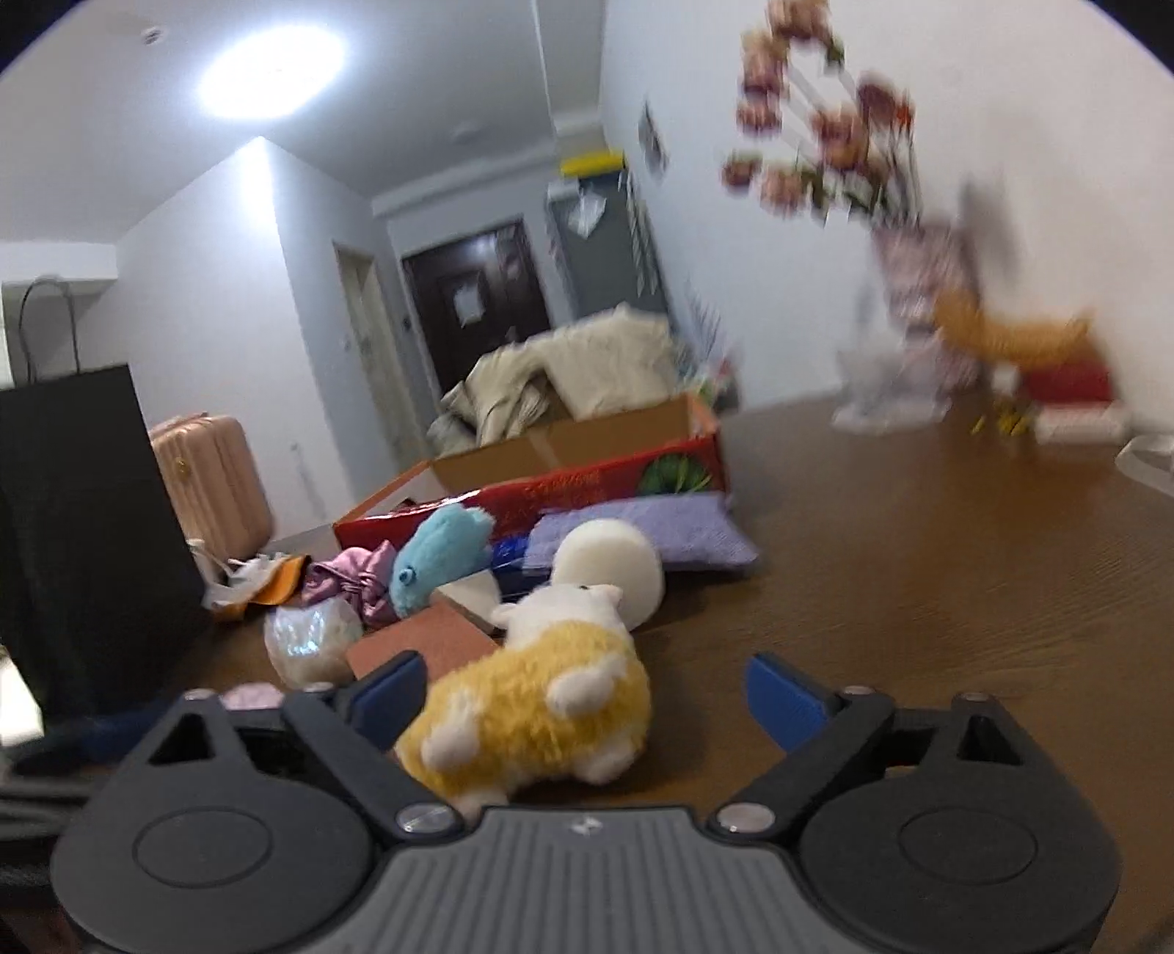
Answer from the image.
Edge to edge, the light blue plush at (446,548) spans 4.0cm.
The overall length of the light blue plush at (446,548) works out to 8.0cm.
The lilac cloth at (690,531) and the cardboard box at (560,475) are 11.7cm apart.
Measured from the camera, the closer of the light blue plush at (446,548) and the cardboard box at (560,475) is the light blue plush.
